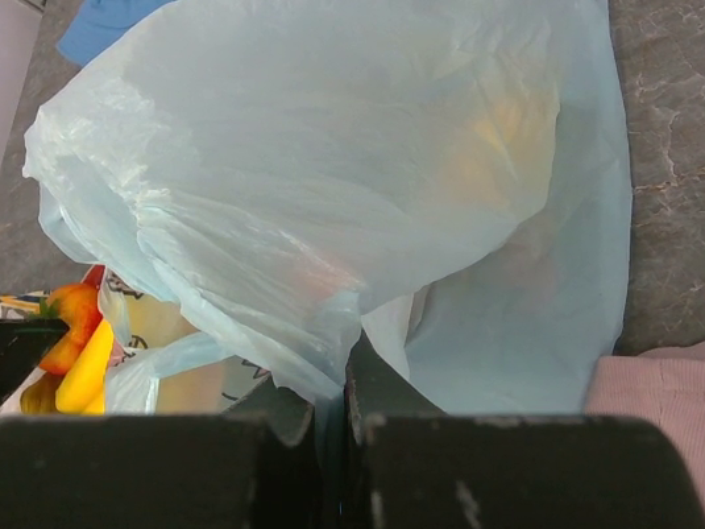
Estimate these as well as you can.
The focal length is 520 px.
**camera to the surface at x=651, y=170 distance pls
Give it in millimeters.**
295

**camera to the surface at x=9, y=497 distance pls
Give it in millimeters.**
31

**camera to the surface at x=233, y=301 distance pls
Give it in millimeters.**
109

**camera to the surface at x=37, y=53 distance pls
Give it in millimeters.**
703

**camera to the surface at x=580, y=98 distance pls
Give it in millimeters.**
307

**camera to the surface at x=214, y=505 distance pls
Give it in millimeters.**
31

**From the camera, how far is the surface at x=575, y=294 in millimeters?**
294

